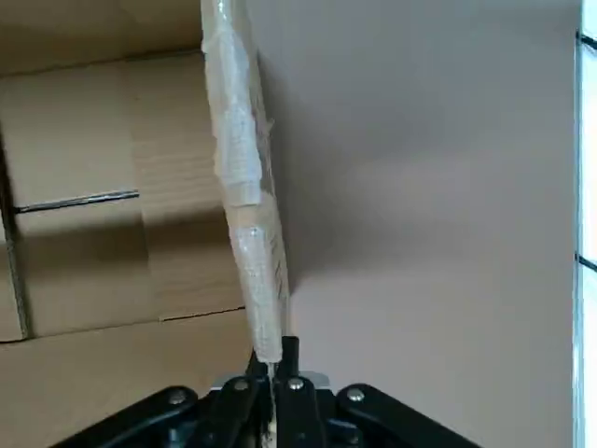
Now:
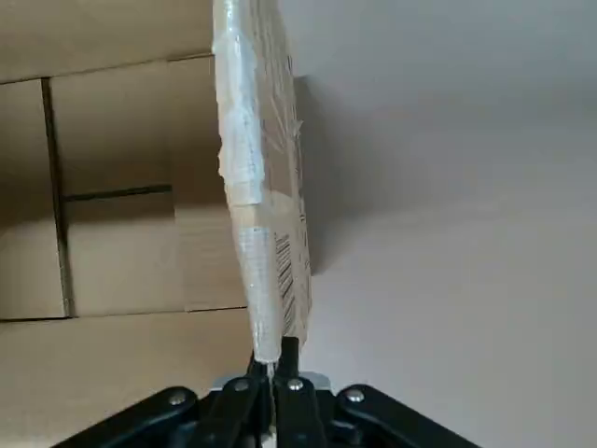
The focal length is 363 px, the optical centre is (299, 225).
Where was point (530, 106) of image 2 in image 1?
[493, 13]
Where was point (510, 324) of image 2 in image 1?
[450, 237]
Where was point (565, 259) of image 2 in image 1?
[509, 174]
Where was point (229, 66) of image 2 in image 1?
moved
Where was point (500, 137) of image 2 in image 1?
[461, 40]
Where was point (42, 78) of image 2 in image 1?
out of view
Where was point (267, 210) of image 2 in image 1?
moved
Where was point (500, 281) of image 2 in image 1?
[445, 191]
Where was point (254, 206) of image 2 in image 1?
moved
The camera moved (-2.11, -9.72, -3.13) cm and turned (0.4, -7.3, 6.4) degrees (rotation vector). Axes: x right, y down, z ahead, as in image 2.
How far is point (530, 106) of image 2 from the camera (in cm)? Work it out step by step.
In image 1: (493, 13)
Lens distortion: small
With the camera's turn undone = (493, 13) rotated by (-0.4, 7.3, -6.4) degrees = (528, -24)
Disparity in y = -24 - 106 = -130 px
Pixels from centre = -24 - 225 = -249 px
Depth = (focal length * move down - pixels from centre * move ahead) / disparity = (363 * (-9.72) - (-249) * (-3.13)) / (-130) = (-3528.36 - 779.37) / (-130) = -4307.73 / (-130) = 33.1 cm
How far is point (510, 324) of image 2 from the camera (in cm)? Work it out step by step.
In image 1: (450, 237)
Lens distortion: small
With the camera's turn undone = (450, 237) rotated by (-0.4, 7.3, -6.4) degrees = (508, 220)
Disparity in y = 220 - 324 = -104 px
Pixels from centre = 220 - 225 = -5 px
Depth = (focal length * move down - pixels from centre * move ahead) / disparity = (363 * (-9.72) - (-5) * (-3.13)) / (-104) = (-3528.36 - 15.65) / (-104) = -3544.01 / (-104) = 34.1 cm
